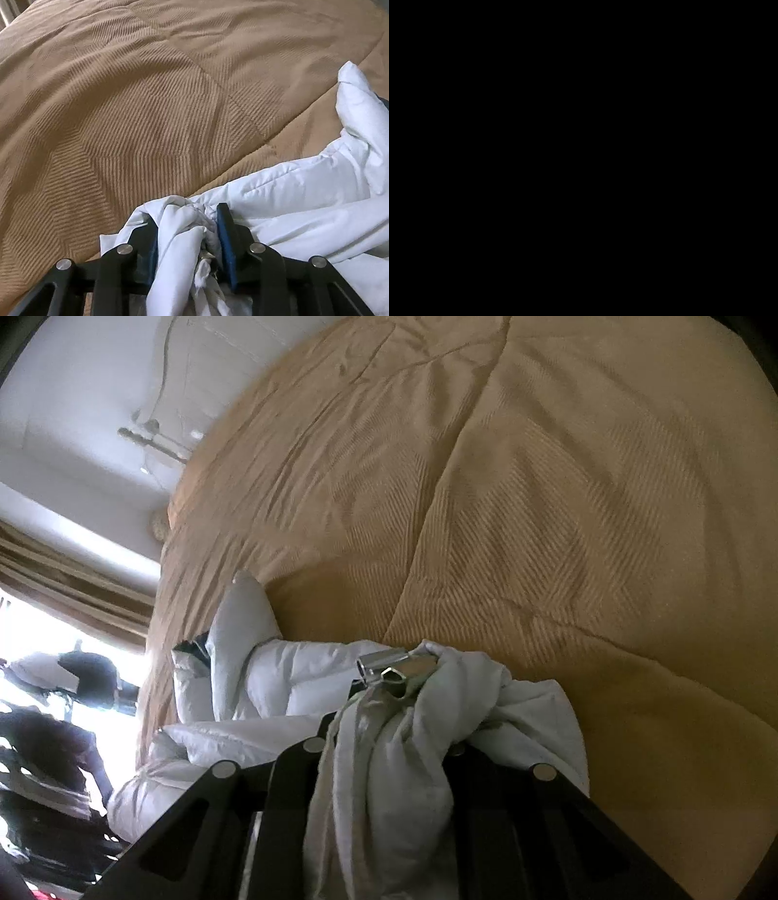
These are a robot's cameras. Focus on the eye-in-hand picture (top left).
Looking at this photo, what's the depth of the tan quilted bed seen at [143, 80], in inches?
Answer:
Roughly 6.1 inches from the viewpoint.
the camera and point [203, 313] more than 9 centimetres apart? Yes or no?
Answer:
No
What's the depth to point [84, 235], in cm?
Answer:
Around 10.4 centimetres.
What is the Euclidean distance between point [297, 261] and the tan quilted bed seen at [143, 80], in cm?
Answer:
About 15.9 centimetres, straight-line.
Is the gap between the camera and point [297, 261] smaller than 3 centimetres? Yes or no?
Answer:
No
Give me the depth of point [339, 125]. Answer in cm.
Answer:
The depth is 16.1 centimetres.
